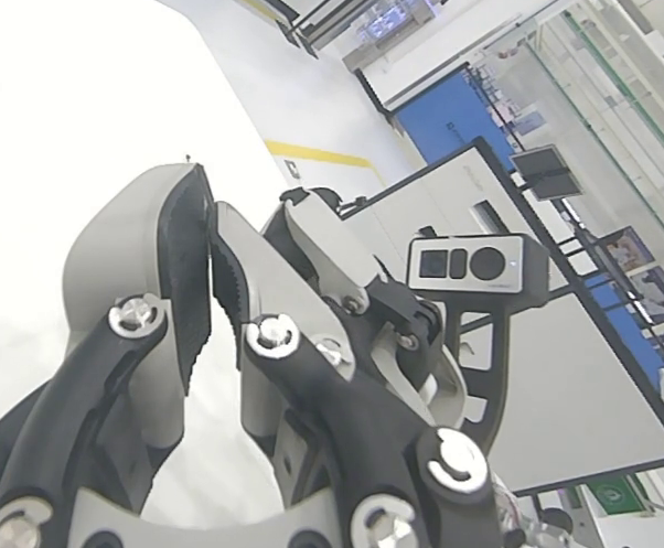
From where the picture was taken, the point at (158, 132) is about 46.8cm away.
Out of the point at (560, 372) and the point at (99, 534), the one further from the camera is the point at (560, 372).
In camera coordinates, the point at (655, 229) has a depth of 460.4cm.
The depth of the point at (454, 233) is 104.2cm.
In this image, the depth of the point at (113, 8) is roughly 48.7cm.
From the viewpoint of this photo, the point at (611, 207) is 464.0cm away.
